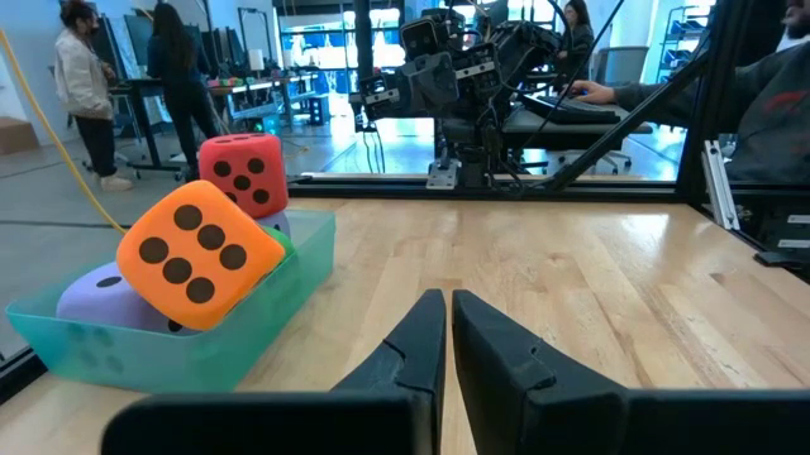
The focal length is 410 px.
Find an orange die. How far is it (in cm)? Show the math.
Location: (198, 253)
Edges: (148, 302), (240, 210)
Size in the image = √((240 - 148)² + (302 - 210)²) = 130 px
Actual size ≈ 8.4 cm
Depth = focal length · actual size / size in the image = 410 · 8.4 / 130 = 26.5 cm
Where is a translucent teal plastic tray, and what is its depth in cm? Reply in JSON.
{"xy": [153, 362], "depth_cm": 29.8}
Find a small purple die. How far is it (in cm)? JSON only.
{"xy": [99, 301], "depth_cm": 30.4}
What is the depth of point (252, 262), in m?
0.290
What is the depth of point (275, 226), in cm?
46.0
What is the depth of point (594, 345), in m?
0.363
